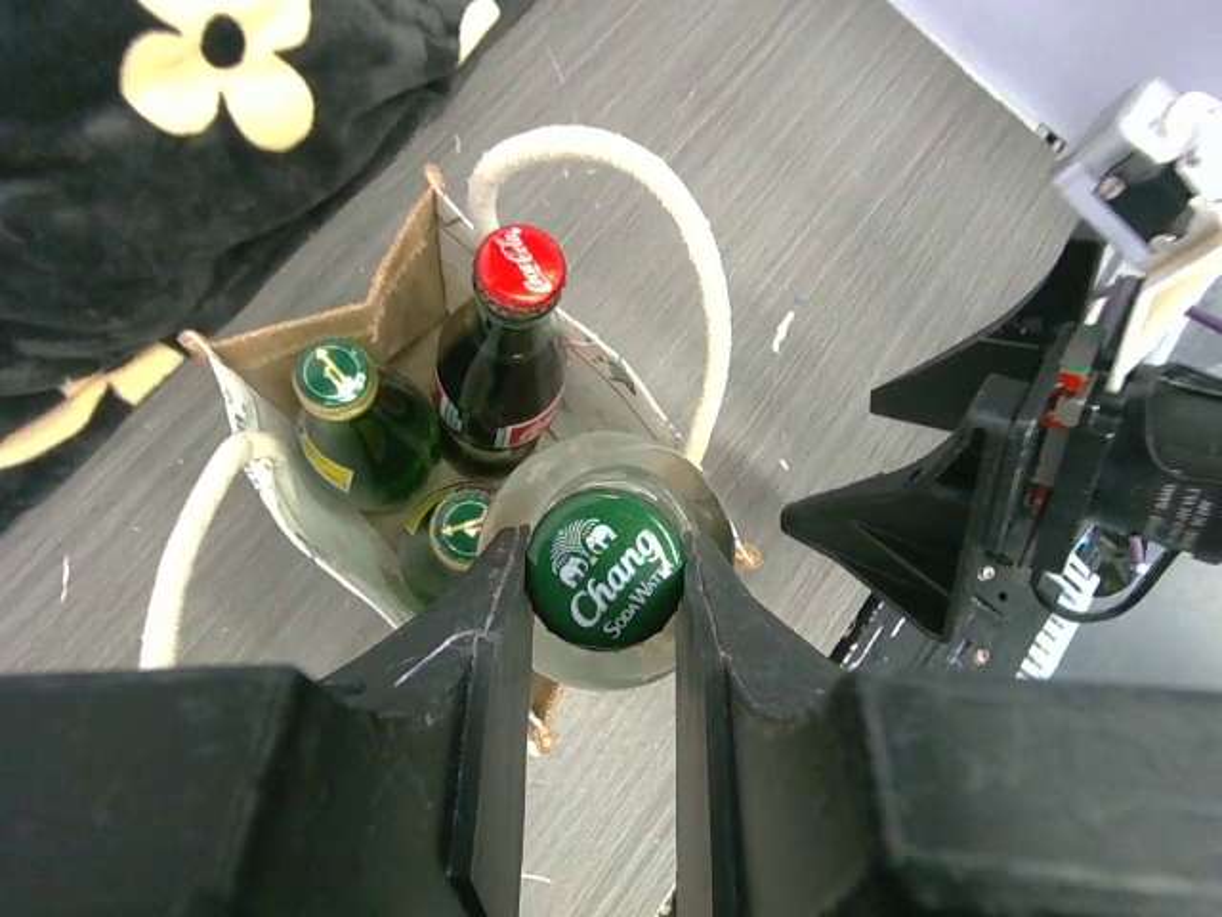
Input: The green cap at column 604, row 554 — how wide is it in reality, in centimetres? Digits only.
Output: 2.6
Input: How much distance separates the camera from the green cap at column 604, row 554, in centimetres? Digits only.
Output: 12.4
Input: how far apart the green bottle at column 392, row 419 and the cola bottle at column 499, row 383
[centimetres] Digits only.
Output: 6.6
